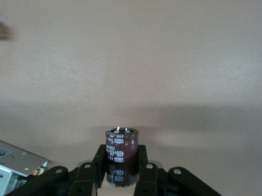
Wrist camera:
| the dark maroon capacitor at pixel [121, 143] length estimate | 50 millimeters |
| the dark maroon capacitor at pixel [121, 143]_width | 26 millimeters |
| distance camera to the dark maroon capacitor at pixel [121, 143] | 129 millimeters |
